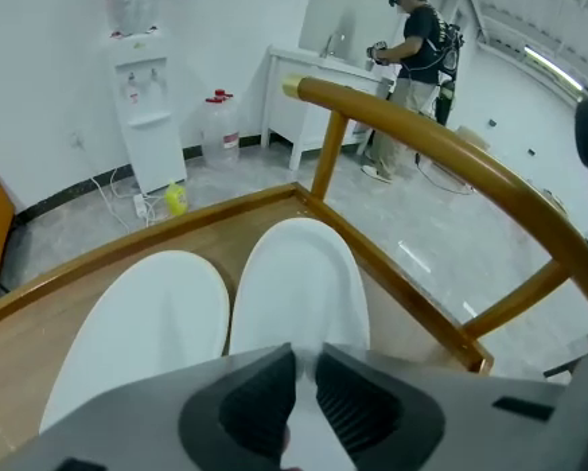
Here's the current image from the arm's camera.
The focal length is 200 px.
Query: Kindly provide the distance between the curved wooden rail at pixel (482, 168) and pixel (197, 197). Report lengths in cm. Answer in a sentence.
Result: The distance from the curved wooden rail at pixel (482, 168) to pixel (197, 197) is 126.2 cm.
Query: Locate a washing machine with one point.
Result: I can't answer that: there isn't a washing machine in the photo.
